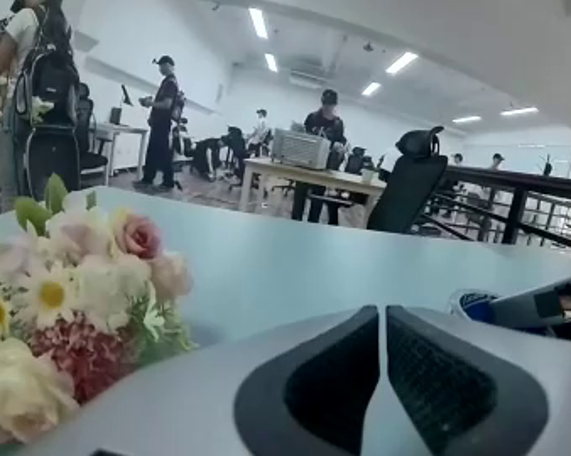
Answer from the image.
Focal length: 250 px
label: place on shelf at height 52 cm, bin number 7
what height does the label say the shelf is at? 52 cm
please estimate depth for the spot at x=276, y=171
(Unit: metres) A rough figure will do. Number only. 1.8
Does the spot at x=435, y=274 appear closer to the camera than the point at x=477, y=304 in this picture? no
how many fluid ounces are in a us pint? there are 16 us fluid ounces in a us pint.
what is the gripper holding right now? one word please nothing
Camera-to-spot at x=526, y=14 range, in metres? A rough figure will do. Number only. 1.4
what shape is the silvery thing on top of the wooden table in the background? boxy, roughly rectangular
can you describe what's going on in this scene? it's a bright indoor room with white walls and ceiling lights, where several people are standing or working around desks and chairs. up close there's a pale tabletop with a bunch of flowers on the left, and the gripper sits at the bottom of the view.
